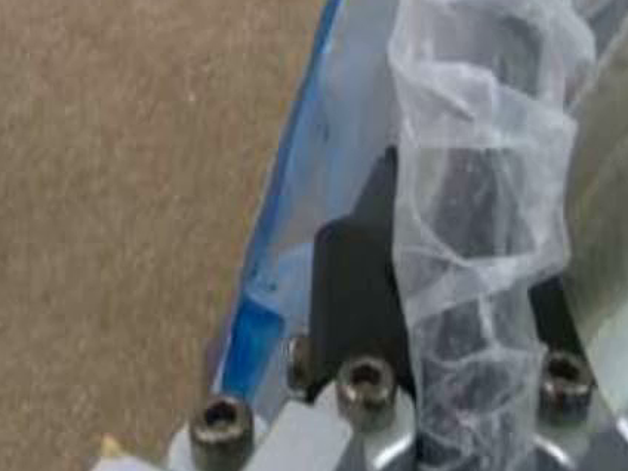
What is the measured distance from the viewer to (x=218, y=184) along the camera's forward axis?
0.41 m

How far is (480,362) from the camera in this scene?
100 mm

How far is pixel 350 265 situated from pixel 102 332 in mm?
283

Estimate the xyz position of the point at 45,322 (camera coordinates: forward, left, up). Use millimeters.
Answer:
(374, 136, -33)

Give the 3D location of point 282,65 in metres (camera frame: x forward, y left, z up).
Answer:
(0.444, 0.019, 0.078)

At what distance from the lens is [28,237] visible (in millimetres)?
387

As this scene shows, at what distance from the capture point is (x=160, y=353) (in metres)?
0.38

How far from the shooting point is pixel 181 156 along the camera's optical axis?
1.357ft

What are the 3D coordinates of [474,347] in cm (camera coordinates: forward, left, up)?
(10.1, -2.3, -1.2)

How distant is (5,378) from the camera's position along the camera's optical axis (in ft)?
1.19

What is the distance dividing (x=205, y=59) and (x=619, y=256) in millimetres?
325

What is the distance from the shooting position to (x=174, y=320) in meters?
0.38

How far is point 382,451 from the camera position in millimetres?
94

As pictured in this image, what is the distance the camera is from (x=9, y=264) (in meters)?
0.38

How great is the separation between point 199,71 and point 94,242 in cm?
9.9
